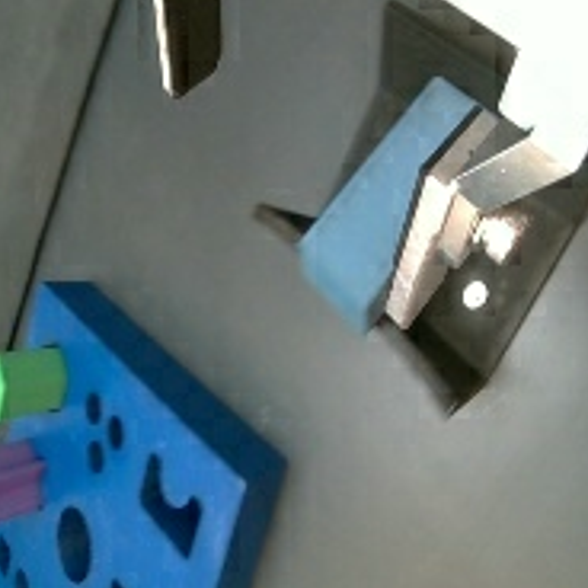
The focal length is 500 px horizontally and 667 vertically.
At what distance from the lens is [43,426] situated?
0.392 meters

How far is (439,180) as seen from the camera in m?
0.107

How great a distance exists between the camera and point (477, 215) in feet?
0.353

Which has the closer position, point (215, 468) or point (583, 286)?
point (583, 286)

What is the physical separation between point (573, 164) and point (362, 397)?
0.227m

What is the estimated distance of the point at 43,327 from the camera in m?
0.393

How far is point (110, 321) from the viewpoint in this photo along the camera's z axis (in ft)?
1.281

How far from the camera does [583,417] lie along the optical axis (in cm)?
25.3

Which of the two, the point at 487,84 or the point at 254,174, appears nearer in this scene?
the point at 487,84

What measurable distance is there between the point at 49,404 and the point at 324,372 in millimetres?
213

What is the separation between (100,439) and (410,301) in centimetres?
29.3

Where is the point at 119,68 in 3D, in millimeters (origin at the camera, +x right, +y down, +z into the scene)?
(-152, -148, 420)

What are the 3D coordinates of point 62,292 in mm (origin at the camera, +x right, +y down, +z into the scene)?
(-190, -1, 397)

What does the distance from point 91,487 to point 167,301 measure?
0.385 feet

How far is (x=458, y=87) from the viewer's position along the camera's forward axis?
10.07 inches

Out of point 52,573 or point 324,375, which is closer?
point 324,375

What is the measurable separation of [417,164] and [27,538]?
379 mm

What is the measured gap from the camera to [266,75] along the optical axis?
13.56 inches

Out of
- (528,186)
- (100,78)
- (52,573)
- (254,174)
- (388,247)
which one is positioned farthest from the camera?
(100,78)

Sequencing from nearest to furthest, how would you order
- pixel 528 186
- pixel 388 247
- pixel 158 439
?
pixel 528 186, pixel 388 247, pixel 158 439

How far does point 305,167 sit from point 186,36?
0.202m

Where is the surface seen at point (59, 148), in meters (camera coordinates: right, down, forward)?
(-0.218, -0.101, 0.444)

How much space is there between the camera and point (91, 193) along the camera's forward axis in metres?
0.439
